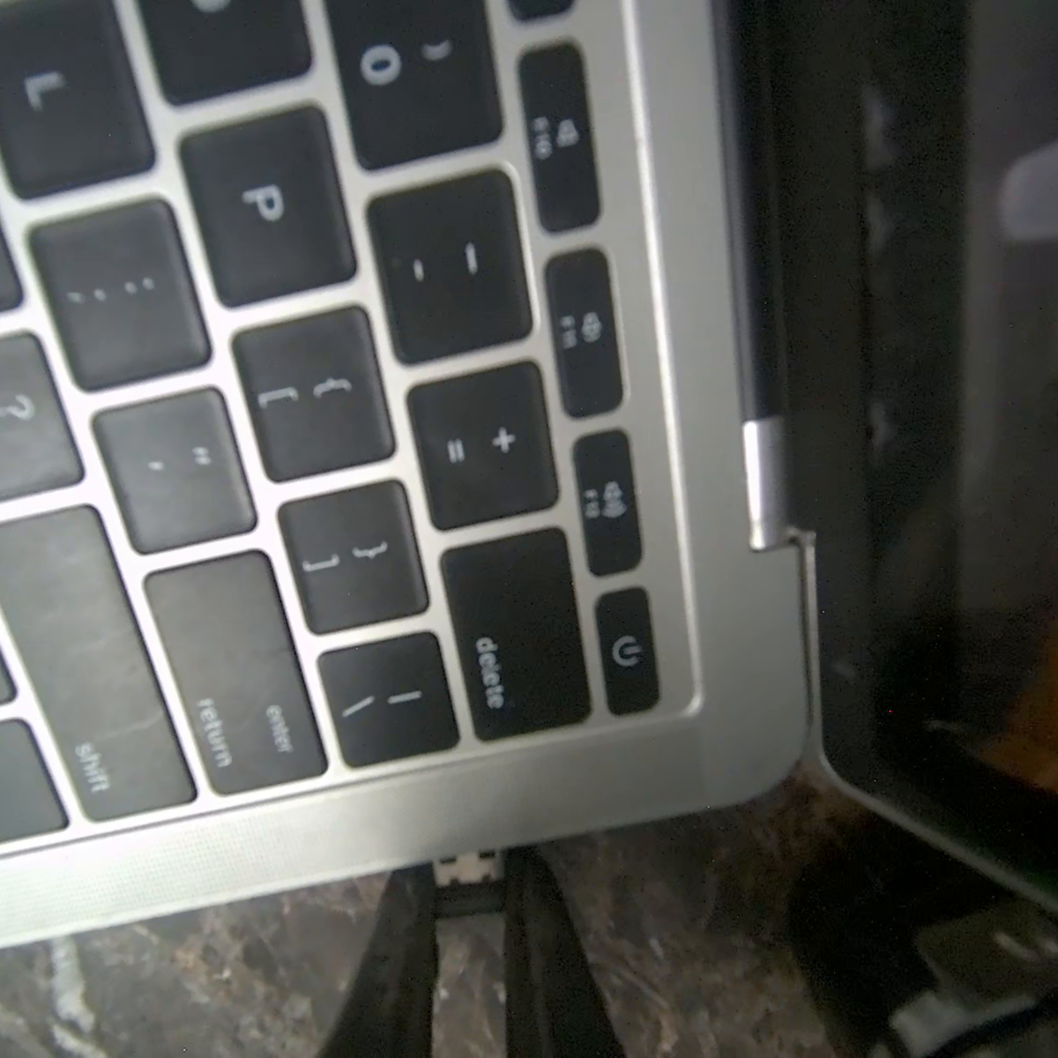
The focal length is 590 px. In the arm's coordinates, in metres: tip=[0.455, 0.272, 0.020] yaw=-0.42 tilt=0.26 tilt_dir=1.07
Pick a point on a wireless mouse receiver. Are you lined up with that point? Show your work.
Wireless mouse receiver: at (467, 870)
Where the gripper would land: (466, 882)
Gap right in the picture: about 0.000 m
Gap up in the picture: about 0.005 m
Picture right, in the arm's axes = (cos(yaw), sin(yaw)) = (cos(-0.42), sin(-0.42)) = (0.913, -0.408)
Picture up, in the arm's axes = (-sin(yaw), cos(yaw)) = (0.408, 0.913)
Move = gap right * picture right + gap up * picture up = 0.000 * (0.913, -0.408) + 0.005 * (0.408, 0.913) = (0.002, 0.005) m
New position = tip + move = (0.455, 0.272) + (0.002, 0.005) = (0.457, 0.277) m
Length of the move = sqrt(0.002^2 + 0.005^2) = 0.005 m
Lined up (within 0.02 m)? 0.005 < 0.02, so yes
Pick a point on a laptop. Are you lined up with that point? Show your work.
Laptop: at (677, 762)
Where the gripper would land: (466, 882)
Gap right in the picture: about 0.030 m
Gap up in the picture: about 0.024 m
Picture right, in the arm's axes = (cos(yaw), sin(yaw)) = (cos(-0.42), sin(-0.42)) = (0.913, -0.408)
Picture up, in the arm's axes = (-sin(yaw), cos(yaw)) = (0.408, 0.913)
Move = gap right * picture right + gap up * picture up = 0.030 * (0.913, -0.408) + 0.024 * (0.408, 0.913) = (0.037, 0.010) m
New position = tip + move = (0.455, 0.272) + (0.037, 0.010) = (0.492, 0.282) m
Length of the move = sqrt(0.037^2 + 0.010^2) = 0.038 m
Lined up (within 0.02 m)? 0.038 >= 0.02, so no
